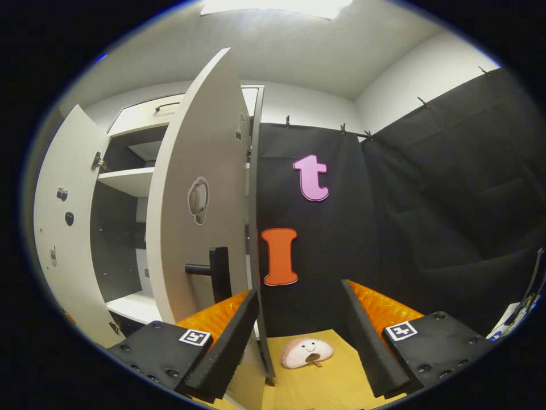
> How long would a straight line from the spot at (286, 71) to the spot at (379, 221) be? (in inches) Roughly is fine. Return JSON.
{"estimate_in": 83}
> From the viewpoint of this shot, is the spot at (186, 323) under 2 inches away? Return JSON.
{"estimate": false}
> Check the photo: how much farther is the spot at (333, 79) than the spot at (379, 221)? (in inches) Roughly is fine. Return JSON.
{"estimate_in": 27}
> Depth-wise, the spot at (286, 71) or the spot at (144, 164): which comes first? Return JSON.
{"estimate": "spot at (144, 164)"}
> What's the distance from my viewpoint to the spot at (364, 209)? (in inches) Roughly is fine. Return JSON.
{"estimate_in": 39}
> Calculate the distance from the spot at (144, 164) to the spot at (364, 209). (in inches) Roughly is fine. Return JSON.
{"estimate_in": 48}
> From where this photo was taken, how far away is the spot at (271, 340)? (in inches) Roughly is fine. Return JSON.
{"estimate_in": 31}
